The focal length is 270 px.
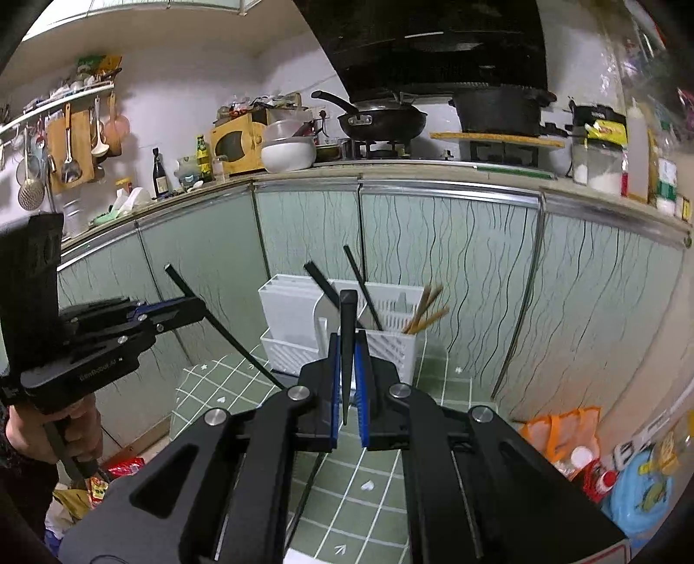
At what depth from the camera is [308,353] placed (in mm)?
381

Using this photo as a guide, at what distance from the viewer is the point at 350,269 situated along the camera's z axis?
789 mm

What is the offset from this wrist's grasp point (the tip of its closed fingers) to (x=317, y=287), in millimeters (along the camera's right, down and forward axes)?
(-39, -21, 255)

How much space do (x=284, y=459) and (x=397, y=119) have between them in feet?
2.924

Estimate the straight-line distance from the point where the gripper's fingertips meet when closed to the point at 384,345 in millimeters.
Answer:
205

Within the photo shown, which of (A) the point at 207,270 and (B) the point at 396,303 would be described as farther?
(A) the point at 207,270

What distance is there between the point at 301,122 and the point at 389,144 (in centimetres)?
37.1

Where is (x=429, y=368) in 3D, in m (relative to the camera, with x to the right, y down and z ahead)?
(0.156, 0.168, 0.453)

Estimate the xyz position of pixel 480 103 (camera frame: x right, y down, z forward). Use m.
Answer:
(0.386, -0.489, 0.562)

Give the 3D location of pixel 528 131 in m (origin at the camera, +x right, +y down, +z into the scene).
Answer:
(0.512, -0.404, 0.525)

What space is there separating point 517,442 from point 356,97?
4.363 ft

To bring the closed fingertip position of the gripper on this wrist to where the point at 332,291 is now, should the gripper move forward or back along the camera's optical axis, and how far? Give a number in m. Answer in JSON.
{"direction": "forward", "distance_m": 0.182}

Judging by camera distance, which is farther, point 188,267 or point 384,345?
point 188,267

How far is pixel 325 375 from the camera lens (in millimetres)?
91

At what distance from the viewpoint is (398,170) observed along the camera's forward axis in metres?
0.585

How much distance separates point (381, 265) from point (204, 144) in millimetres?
1154

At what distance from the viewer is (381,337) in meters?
0.318

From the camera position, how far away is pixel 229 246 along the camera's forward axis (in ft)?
2.876

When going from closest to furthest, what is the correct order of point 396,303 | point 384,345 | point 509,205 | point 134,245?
point 384,345 < point 396,303 < point 509,205 < point 134,245

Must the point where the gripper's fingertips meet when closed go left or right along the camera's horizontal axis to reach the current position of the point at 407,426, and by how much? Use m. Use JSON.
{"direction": "right", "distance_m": 0.017}

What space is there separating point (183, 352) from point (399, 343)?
2.612 feet

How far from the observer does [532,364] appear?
21.06 inches

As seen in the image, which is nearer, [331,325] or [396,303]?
[331,325]

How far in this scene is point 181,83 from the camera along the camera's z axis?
0.926 m

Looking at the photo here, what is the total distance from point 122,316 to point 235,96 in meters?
1.423

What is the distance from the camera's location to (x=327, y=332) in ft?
1.125

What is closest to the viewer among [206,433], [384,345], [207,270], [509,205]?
[206,433]
